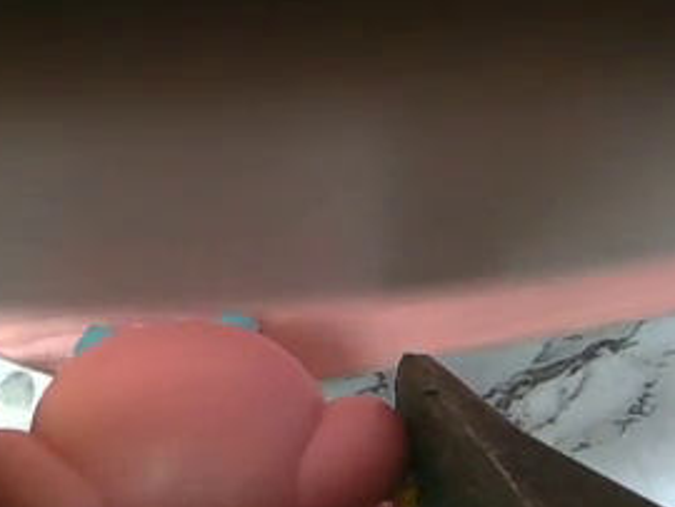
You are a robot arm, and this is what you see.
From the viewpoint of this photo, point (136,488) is 0.12 m away.
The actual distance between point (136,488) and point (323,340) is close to 0.06 m.
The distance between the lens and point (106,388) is 0.13 m.
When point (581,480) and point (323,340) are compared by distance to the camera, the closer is point (581,480).
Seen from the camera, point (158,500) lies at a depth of 0.12 m.
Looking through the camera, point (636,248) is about 0.18 m away.
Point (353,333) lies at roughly 0.18 m from the camera.
